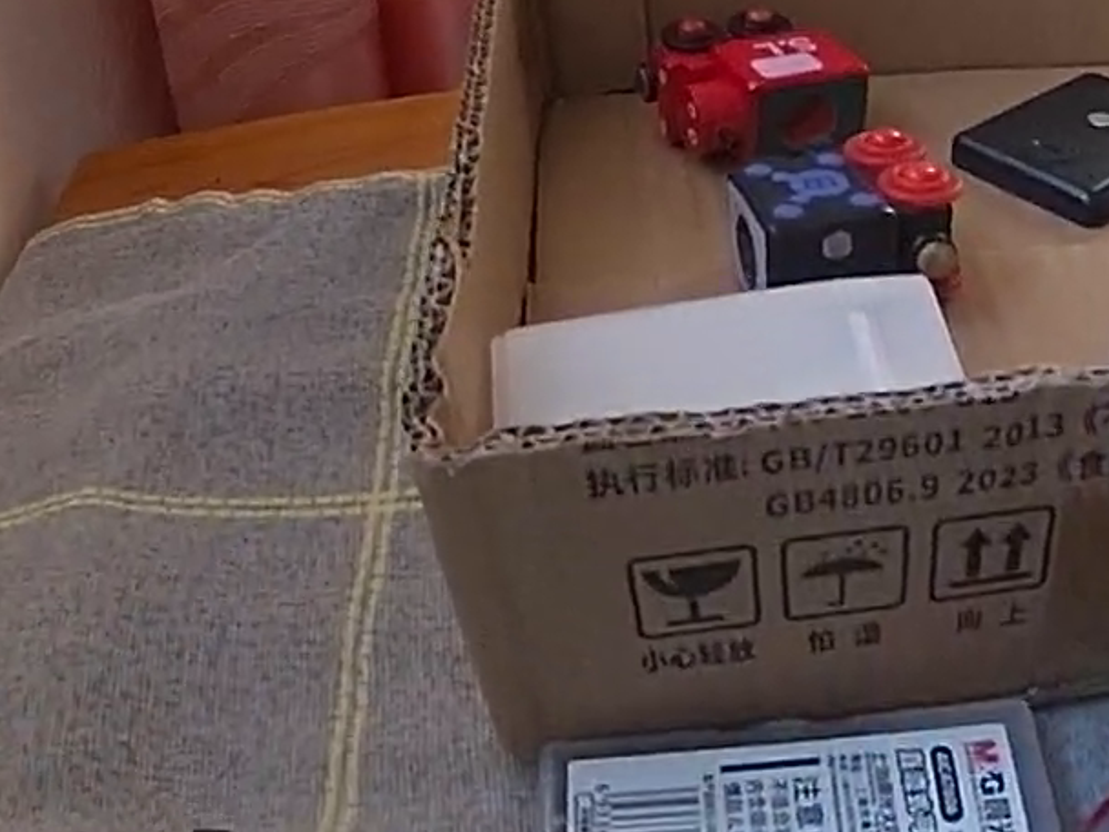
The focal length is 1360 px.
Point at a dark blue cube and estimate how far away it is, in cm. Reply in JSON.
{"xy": [805, 216], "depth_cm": 28.1}
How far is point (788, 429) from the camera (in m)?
0.19
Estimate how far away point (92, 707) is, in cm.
25.1
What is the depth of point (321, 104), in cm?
52.0
